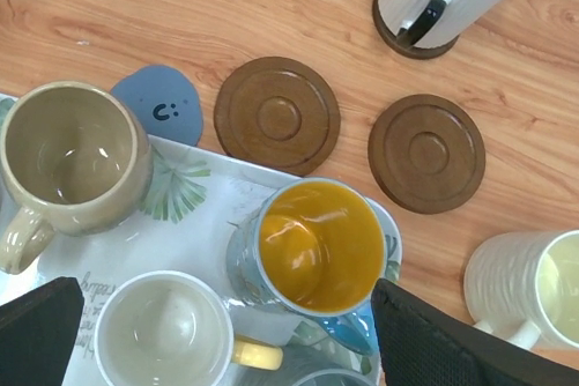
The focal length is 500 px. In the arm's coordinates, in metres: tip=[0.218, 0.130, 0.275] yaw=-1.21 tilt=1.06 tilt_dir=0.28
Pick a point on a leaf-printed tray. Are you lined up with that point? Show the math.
Leaf-printed tray: at (209, 187)
Spot straight below the gripper: (189, 304)
Offset right in the image ≈ 0.016 m
Offset up in the image ≈ 0.096 m
Image right, in the arm's axes = (cos(yaw), sin(yaw)) = (cos(-1.21), sin(-1.21)) = (0.353, -0.936)
Image up, in the arm's axes = (-sin(yaw), cos(yaw)) = (0.936, 0.353)
Move = offset right × image right + offset up × image up = 0.016 × (0.353, -0.936) + 0.096 × (0.936, 0.353) = (0.096, 0.019) m
Goal = tip + move = (0.218, 0.130) + (0.096, 0.019) = (0.314, 0.149) m
Distance to move = √(0.096² + 0.019²) = 0.098 m
Lined up (within 0.02 m)? 0.098 ≥ 0.02, so no
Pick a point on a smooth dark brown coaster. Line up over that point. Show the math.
Smooth dark brown coaster: at (276, 110)
Spot straight below the gripper: (189, 304)
Offset right in the image ≈ 0.072 m
Offset up in the image ≈ 0.166 m
Image right, in the arm's axes = (cos(yaw), sin(yaw)) = (cos(-1.21), sin(-1.21)) = (0.353, -0.936)
Image up, in the arm's axes = (-sin(yaw), cos(yaw)) = (0.936, 0.353)
Move = offset right × image right + offset up × image up = 0.072 × (0.353, -0.936) + 0.166 × (0.936, 0.353) = (0.181, -0.009) m
Goal = tip + move = (0.218, 0.130) + (0.181, -0.009) = (0.399, 0.121) m
Distance to move = √(0.181² + (-0.009)²) = 0.181 m
Lined up before moving (within 0.02 m)? 0.181 ≥ 0.02, so no
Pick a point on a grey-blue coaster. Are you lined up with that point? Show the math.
Grey-blue coaster: at (157, 93)
Spot straight below the gripper: (189, 304)
Offset right in the image ≈ -0.029 m
Offset up in the image ≈ 0.177 m
Image right, in the arm's axes = (cos(yaw), sin(yaw)) = (cos(-1.21), sin(-1.21)) = (0.353, -0.936)
Image up, in the arm's axes = (-sin(yaw), cos(yaw)) = (0.936, 0.353)
Move = offset right × image right + offset up × image up = -0.029 × (0.353, -0.936) + 0.177 × (0.936, 0.353) = (0.155, 0.090) m
Goal = tip + move = (0.218, 0.130) + (0.155, 0.090) = (0.373, 0.220) m
Distance to move = √(0.155² + 0.090²) = 0.179 m
Lined up (within 0.02 m)? 0.179 ≥ 0.02, so no
